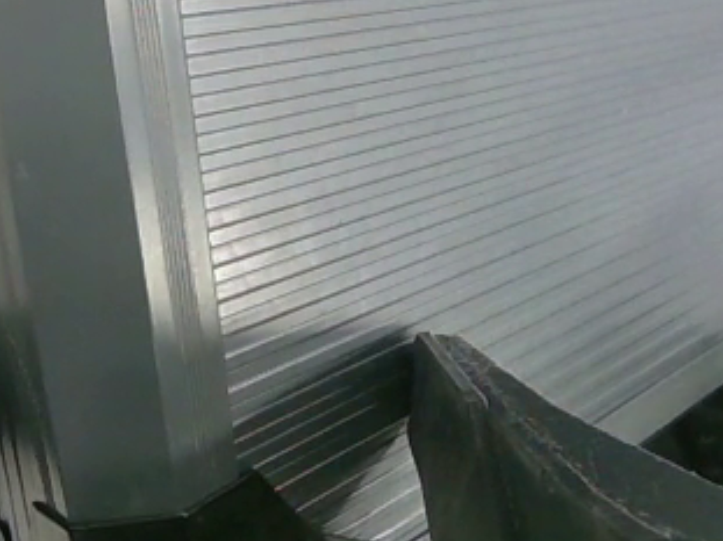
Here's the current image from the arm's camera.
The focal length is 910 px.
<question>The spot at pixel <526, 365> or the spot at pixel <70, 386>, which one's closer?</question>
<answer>The spot at pixel <70, 386></answer>
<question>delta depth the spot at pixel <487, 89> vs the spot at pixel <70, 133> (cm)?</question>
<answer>Roughly 5.0 cm</answer>
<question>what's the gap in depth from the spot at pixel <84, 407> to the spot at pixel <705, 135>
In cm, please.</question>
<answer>Roughly 10.0 cm</answer>
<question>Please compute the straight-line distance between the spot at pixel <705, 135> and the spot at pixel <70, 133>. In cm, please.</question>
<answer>Roughly 15.5 cm</answer>
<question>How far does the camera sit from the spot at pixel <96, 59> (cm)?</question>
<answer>Roughly 10.2 cm</answer>
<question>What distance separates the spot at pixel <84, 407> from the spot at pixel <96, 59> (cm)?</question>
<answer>Roughly 4.4 cm</answer>
